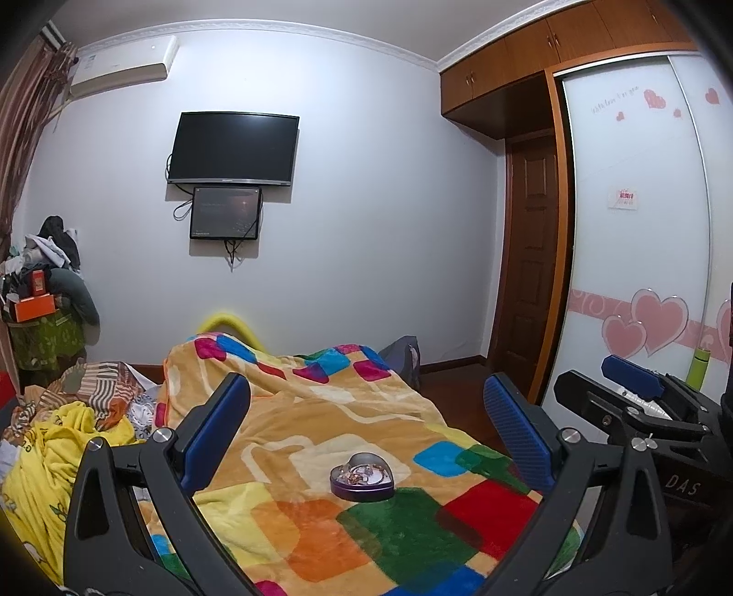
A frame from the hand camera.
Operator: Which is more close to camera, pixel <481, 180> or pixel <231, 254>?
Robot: Pixel <231, 254>.
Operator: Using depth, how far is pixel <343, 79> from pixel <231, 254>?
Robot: 4.4 ft.
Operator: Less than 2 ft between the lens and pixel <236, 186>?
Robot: No.
